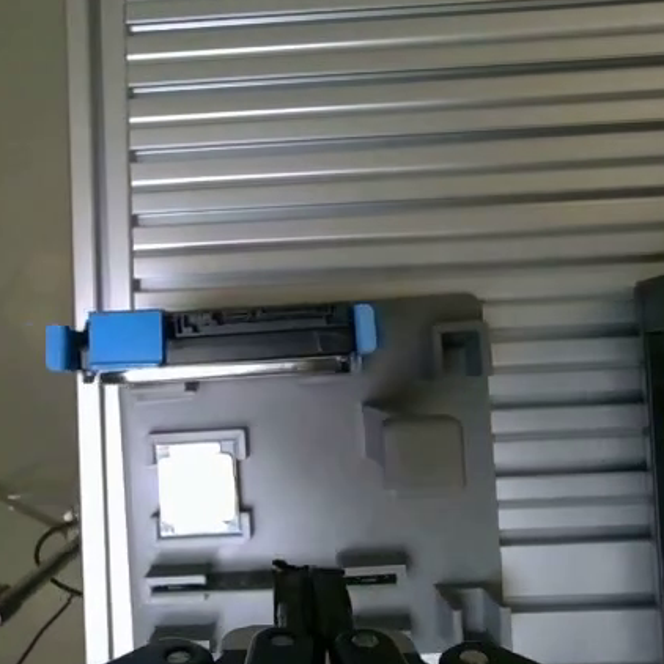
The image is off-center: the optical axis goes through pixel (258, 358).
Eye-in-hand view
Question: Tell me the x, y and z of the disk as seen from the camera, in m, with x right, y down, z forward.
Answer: (-0.013, -0.007, 0.218)

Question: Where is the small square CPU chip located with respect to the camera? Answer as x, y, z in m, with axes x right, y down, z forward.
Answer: (-0.035, 0.075, 0.349)

